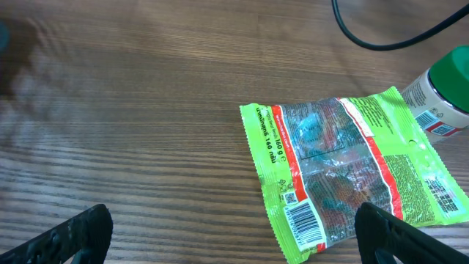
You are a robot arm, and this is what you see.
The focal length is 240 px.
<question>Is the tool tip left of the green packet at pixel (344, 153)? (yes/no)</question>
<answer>yes</answer>
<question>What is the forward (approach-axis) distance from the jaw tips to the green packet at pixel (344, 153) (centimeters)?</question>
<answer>11.1cm</answer>
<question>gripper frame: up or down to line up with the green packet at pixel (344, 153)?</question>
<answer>down</answer>
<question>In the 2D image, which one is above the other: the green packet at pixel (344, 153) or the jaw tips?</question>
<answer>the green packet at pixel (344, 153)</answer>
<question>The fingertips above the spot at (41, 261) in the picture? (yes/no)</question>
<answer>yes</answer>
